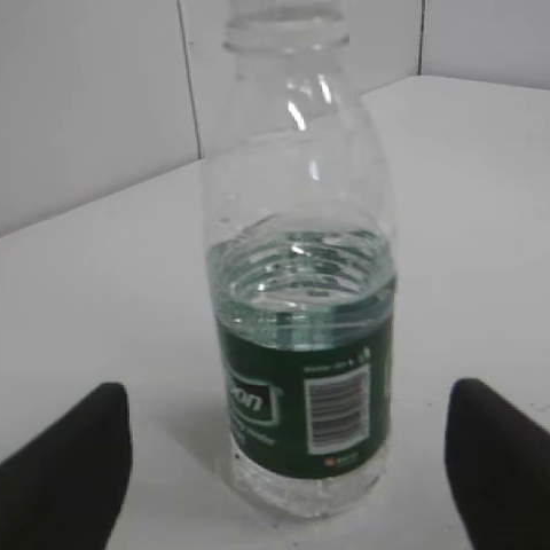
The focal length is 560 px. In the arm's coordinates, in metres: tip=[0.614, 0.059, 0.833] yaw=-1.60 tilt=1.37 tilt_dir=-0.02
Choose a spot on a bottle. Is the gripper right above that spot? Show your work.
Bottle: at (303, 345)
Where the gripper would land: below the picture
Gap right in the picture ≈ 0.004 m
Gap up in the picture ≈ 0.038 m
Picture right, in the arm's axes = (cos(yaw), sin(yaw)) = (cos(-1.60), sin(-1.60)) = (-0.029, -1.000)
Picture up, in the arm's axes = (-sin(yaw), cos(yaw)) = (1.000, -0.029)
Move = gap right × picture right + gap up × picture up = 0.004 × (-0.029, -1.000) + 0.038 × (1.000, -0.029) = (0.038, -0.005) m
Target = tip + move = (0.614, 0.059) + (0.038, -0.005) = (0.652, 0.054) m
Distance to move = √(0.038² + (-0.005)²) = 0.038 m
Lined up (within 0.02 m)? 0.038 ≥ 0.02, so no
